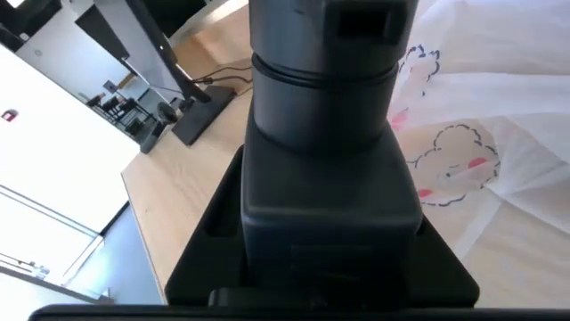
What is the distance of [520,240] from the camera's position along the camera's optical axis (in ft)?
0.588

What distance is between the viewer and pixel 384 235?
0.062m

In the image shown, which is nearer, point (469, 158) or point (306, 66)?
point (306, 66)

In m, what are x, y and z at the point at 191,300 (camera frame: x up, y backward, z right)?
(-0.031, -0.064, -0.021)

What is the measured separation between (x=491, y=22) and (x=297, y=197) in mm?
168

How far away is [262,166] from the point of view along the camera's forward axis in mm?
70

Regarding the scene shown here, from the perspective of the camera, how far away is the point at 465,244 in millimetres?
197

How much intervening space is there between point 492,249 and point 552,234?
0.032 meters

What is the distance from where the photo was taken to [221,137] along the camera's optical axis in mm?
634

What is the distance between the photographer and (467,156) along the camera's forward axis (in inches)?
8.97

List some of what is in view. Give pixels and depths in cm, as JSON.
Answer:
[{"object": "bag", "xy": [499, 152], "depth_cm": 20.8}]

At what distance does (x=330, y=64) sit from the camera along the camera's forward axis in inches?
2.37

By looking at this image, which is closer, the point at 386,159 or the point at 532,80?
the point at 386,159

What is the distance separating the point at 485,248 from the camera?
189 millimetres

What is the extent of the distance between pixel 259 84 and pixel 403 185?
0.042 m

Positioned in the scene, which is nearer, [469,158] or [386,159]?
[386,159]

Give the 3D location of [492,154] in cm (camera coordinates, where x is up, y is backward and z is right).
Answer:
(0.4, -21.5, 15.7)

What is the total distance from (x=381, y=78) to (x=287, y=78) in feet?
0.070
